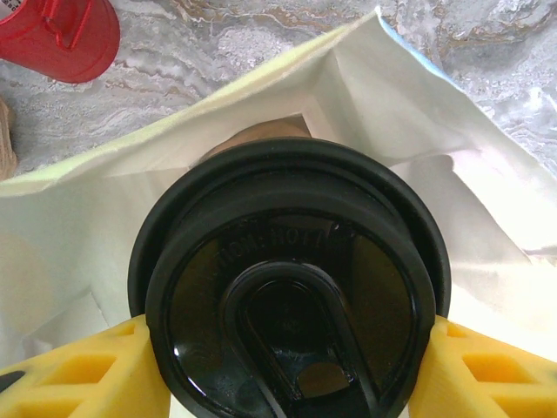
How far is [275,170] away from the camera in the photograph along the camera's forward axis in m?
0.083

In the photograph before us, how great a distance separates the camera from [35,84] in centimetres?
32.0

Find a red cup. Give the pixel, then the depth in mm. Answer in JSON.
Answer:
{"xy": [61, 36], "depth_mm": 242}

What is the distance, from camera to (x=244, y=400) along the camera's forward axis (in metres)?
0.086

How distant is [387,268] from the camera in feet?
0.254

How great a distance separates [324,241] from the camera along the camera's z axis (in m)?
0.076

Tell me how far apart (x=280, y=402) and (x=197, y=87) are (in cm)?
29.8

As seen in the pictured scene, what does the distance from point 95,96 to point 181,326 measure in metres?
0.316

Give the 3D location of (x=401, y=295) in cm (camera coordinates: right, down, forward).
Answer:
(2.8, 2.0, 7.9)

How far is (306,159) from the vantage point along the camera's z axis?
3.29 inches

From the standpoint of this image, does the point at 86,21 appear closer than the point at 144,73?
Yes

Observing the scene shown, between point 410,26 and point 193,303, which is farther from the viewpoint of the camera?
point 410,26

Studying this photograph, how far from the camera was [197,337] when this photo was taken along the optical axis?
0.082 meters

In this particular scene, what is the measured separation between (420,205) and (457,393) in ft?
0.142

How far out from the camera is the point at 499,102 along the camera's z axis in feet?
1.055

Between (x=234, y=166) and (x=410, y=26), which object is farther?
(x=410, y=26)

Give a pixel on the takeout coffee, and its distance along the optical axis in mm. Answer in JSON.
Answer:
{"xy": [287, 262], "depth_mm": 76}

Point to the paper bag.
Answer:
(409, 114)

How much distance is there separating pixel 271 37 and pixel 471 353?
12.34 inches

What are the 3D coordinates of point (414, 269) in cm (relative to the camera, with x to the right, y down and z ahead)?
(3.0, 1.3, 7.6)
